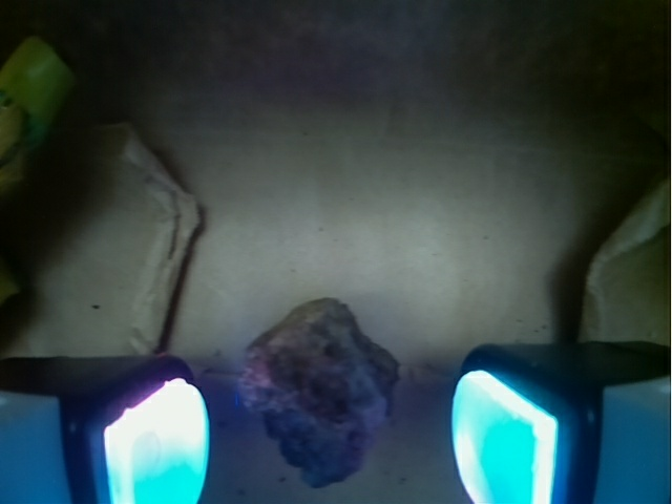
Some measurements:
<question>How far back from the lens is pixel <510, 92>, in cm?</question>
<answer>about 9.0cm</answer>
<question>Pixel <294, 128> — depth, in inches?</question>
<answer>about 3.5in</answer>
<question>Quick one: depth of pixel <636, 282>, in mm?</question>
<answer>about 89mm</answer>
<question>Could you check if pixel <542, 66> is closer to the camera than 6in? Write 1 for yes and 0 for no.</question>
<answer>1</answer>
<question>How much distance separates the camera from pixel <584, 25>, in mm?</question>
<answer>about 72mm</answer>
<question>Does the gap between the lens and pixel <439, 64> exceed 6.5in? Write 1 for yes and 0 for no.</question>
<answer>0</answer>
